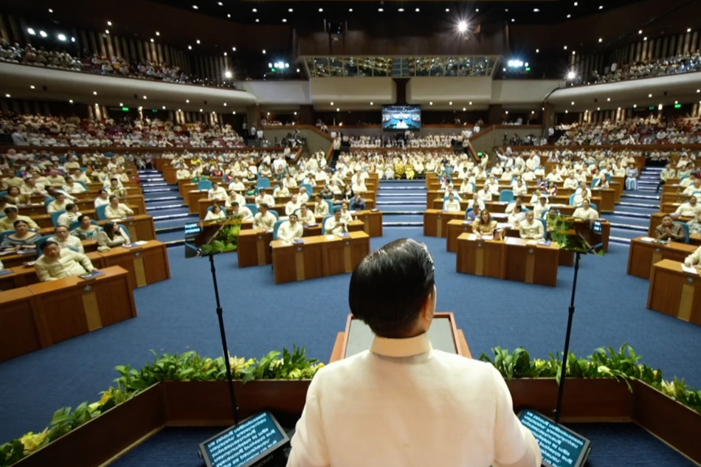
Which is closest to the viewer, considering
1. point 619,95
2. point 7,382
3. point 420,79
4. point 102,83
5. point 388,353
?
point 388,353

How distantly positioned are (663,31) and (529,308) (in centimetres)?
2487

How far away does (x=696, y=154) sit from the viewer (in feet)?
46.9

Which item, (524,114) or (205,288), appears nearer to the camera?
(205,288)

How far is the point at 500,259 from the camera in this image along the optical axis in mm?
6305

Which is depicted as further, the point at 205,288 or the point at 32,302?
the point at 205,288

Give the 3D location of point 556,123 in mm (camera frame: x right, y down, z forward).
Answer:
(14959, -7975, 26312)

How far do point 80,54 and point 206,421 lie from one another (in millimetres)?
23609

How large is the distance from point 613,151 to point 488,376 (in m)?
20.6

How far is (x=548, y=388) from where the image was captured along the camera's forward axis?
2.63 meters

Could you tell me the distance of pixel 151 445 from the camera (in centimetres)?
263

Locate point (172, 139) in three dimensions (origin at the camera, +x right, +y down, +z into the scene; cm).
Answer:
(-959, -509, 1953)

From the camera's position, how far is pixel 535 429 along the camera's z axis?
2.47m

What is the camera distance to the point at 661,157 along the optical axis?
15.6 metres

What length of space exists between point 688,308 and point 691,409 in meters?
3.04

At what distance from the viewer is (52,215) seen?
24.3ft

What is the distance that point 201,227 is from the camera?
8.21 ft

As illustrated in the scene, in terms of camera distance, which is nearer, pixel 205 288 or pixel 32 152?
pixel 205 288

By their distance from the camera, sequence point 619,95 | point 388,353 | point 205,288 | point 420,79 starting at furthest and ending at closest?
point 420,79 > point 619,95 > point 205,288 > point 388,353

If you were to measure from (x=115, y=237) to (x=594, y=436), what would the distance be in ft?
23.4

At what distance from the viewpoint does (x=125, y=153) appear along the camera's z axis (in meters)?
15.5

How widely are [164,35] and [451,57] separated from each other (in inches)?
676

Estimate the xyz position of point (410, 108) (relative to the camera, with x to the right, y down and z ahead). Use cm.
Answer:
(410, -855, 2473)
